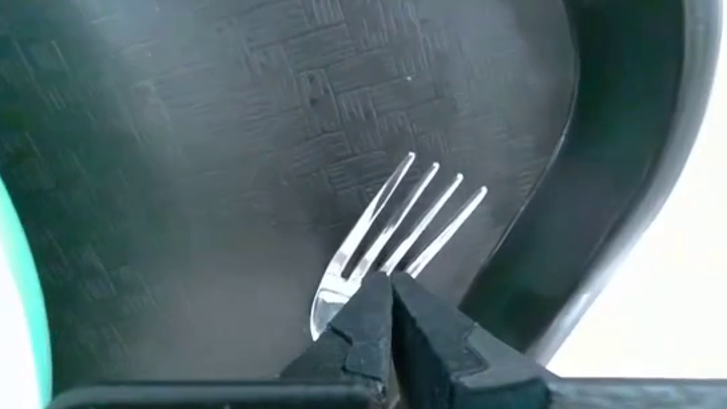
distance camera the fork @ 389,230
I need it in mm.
Its depth is about 124 mm.
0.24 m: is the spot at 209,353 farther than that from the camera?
no
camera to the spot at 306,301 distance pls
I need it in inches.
Close to 5.0 in.
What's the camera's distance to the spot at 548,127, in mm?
Roughly 120 mm from the viewpoint.
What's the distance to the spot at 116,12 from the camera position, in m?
0.100 m.
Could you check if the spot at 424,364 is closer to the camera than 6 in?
yes
